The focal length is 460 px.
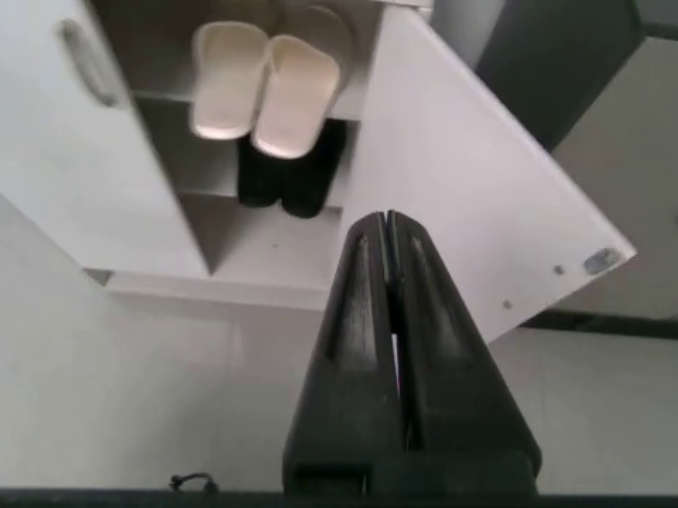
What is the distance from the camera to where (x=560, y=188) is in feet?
1.022

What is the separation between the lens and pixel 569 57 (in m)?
0.479

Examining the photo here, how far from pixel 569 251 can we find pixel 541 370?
0.919 meters

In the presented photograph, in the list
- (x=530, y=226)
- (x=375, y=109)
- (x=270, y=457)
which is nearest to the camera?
(x=530, y=226)

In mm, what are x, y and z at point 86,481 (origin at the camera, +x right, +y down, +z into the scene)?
(-523, 474, 970)

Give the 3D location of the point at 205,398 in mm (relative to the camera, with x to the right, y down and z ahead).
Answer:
(-307, 333, 1072)

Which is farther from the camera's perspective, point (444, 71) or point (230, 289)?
point (230, 289)

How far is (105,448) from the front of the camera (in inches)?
40.37

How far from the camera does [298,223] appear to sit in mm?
1058

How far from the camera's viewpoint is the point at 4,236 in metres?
1.155

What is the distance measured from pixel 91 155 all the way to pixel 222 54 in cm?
21.2

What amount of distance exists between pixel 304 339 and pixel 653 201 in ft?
2.560

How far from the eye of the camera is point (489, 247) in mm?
413

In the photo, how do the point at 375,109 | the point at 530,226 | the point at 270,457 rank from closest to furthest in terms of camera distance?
the point at 530,226 → the point at 375,109 → the point at 270,457

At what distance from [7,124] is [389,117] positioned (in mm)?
446

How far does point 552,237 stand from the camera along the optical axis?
0.338 metres

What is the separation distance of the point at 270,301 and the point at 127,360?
0.353m

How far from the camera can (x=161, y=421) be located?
3.448 ft

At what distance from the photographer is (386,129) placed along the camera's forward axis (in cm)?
48.0

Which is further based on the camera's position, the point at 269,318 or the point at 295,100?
the point at 269,318

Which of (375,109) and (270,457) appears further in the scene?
(270,457)

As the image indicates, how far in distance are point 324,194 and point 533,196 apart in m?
0.512

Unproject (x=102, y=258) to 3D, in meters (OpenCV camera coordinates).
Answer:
(-0.466, 0.009, 0.922)
